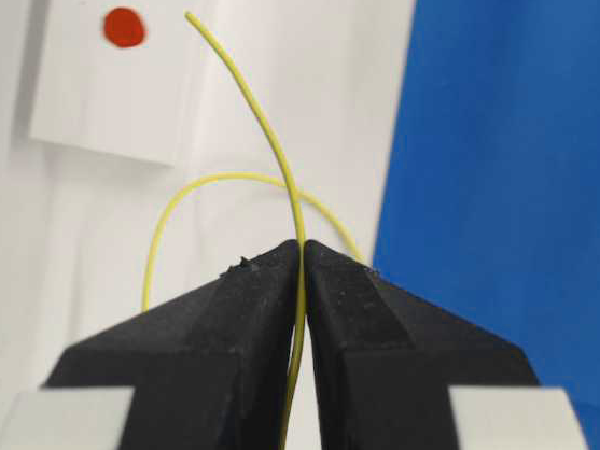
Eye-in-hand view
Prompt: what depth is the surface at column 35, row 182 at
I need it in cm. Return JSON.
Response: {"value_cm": 27.4}

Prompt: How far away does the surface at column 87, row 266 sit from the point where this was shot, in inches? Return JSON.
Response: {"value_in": 10.9}

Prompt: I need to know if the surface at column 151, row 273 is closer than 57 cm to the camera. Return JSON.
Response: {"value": true}

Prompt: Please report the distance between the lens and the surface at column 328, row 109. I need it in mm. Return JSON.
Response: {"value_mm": 291}

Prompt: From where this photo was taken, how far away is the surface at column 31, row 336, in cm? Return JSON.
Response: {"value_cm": 27.6}

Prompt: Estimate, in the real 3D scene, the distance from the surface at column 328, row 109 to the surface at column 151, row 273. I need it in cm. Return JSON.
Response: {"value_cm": 10.0}

